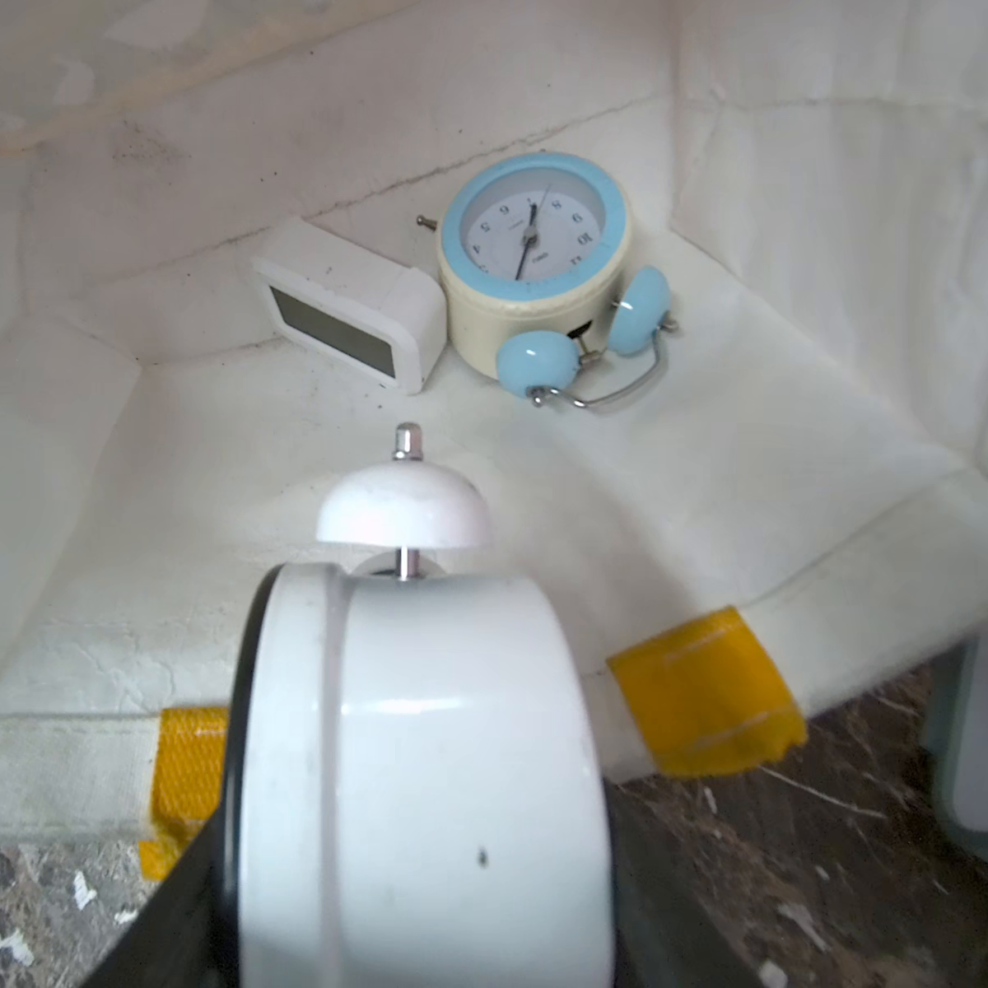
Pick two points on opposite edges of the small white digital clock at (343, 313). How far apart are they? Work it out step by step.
Physical size ≈ 5.0 cm
Opposite edges: (325, 351), (373, 252)
Apparent size = sqrt((373 - 325)^2 + (351 - 252)^2) = 110 px
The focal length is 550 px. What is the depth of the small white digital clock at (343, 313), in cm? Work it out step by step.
Depth = focal length * physical size / apparent size = 550 * 5.0 / 110 = 25.0 cm
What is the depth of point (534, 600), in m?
0.095
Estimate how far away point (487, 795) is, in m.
0.075
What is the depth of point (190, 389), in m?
0.282
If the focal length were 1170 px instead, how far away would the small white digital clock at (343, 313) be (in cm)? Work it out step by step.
Depth = focal length * physical size / apparent size = 1170 * 5.0 / 110 = 53.2 cm
